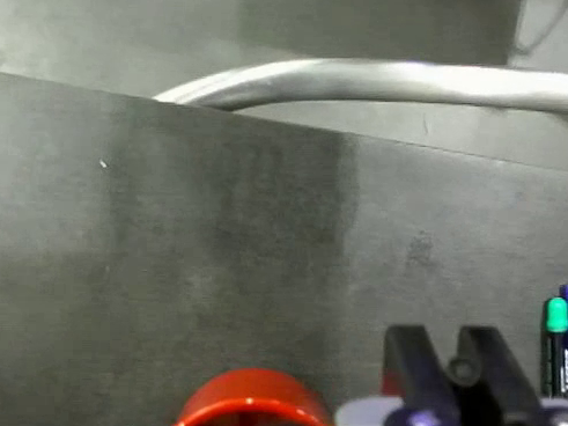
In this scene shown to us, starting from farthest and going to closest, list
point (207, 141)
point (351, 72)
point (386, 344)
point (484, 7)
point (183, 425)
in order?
point (484, 7), point (351, 72), point (207, 141), point (183, 425), point (386, 344)

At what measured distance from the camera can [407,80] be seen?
1.610 feet

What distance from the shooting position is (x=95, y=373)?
0.415 metres

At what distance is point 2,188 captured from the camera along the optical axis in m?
0.412

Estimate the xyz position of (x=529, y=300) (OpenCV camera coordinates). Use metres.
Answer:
(0.120, 0.043, 0.412)

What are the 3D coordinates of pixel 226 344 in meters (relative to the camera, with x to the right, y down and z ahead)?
(-0.028, 0.065, 0.414)

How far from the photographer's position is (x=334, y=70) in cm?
49.1

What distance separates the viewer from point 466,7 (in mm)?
1255

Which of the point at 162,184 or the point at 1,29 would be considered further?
the point at 1,29

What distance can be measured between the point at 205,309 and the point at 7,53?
95.9cm

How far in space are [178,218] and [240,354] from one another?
7.3 cm

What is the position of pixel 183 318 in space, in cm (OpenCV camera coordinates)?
(-4.9, 5.2, 41.3)

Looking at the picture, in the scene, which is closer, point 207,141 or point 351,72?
point 207,141

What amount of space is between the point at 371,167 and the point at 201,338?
11.7 cm

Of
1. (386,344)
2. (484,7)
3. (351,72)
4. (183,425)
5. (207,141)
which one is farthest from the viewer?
(484,7)

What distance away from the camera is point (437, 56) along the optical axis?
4.133 ft

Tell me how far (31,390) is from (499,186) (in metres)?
0.250

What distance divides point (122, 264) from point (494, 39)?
38.14 inches

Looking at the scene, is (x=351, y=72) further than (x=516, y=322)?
Yes

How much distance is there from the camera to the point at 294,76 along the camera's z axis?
1.603 feet

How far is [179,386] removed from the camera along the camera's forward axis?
415 millimetres

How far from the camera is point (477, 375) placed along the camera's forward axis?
150 mm

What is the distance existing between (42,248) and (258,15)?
89.6cm
